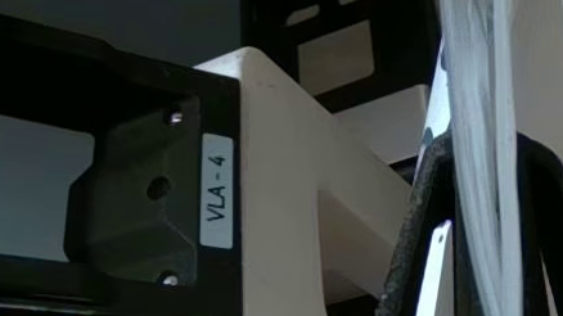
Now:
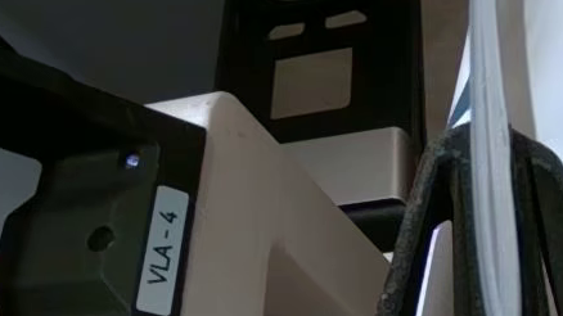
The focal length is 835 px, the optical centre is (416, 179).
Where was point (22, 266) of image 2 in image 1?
[91, 226]
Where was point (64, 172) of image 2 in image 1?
[115, 139]
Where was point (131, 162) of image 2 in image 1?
[175, 119]
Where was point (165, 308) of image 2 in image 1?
[226, 242]
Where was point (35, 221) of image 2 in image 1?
[96, 186]
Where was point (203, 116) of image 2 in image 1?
[235, 68]
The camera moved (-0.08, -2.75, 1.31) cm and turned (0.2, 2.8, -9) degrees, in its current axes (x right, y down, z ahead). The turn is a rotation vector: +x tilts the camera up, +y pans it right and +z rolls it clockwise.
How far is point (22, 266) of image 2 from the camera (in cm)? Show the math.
Match in image 1: (91, 226)
Lens distortion: small
Without the rotation = (91, 226) rotated by (-0.2, -2.8, 9) degrees = (39, 174)
Disparity in y = 174 - 266 = -92 px
Pixels from centre = 174 - 179 = -5 px
Depth = (focal length * move down - pixels from centre * move ahead) / disparity = (835 * (-2.75) - (-5) * 1.31) / (-92) = (-2296.25 - (-6.55)) / (-92) = -2289.7 / (-92) = 24.9 cm
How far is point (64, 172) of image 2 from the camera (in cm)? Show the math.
Match in image 1: (115, 139)
Lens distortion: small
Without the rotation = (115, 139) rotated by (-0.2, -2.8, 9) degrees = (78, 90)
Disparity in y = 90 - 172 = -82 px
Pixels from centre = 90 - 179 = -89 px
Depth = (focal length * move down - pixels from centre * move ahead) / disparity = (835 * (-2.75) - (-89) * 1.31) / (-82) = (-2296.25 - (-116.59)) / (-82) = -2179.66 / (-82) = 26.6 cm
